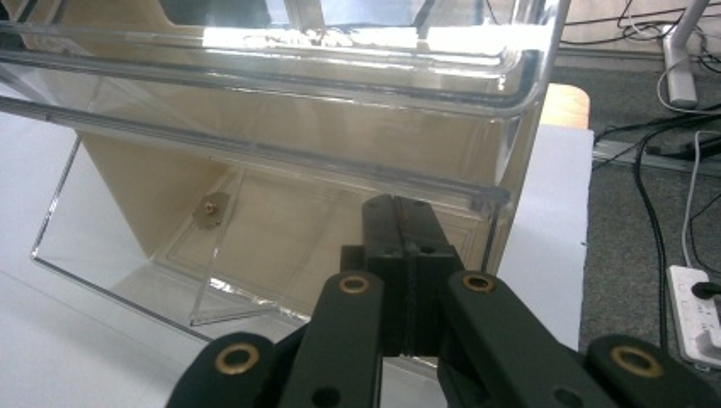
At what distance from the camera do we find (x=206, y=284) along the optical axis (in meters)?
0.29

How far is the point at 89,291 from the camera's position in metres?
0.30

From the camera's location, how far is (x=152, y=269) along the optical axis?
0.999ft

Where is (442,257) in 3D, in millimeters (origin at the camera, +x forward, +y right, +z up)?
(86, 19, -12)

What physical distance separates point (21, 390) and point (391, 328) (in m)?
0.31

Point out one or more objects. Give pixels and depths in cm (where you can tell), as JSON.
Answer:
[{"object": "box", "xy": [255, 128]}, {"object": "small brass fitting", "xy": [208, 208], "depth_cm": 33.1}, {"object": "power strip", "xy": [686, 306], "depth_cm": 84.4}]

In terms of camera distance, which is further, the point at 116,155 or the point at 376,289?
the point at 116,155

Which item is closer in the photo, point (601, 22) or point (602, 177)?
point (602, 177)

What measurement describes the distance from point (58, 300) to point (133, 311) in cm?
7.5

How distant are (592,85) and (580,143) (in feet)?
4.63

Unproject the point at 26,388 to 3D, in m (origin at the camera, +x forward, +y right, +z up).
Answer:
(0.256, -0.231, -0.128)

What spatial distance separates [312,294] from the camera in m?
0.27

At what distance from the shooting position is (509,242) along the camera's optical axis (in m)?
0.28

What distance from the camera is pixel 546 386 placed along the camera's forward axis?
49 mm

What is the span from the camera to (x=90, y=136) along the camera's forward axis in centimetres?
24.6

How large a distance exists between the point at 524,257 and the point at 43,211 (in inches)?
17.88

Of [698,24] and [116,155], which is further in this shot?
[698,24]

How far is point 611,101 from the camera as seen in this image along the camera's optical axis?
1383mm
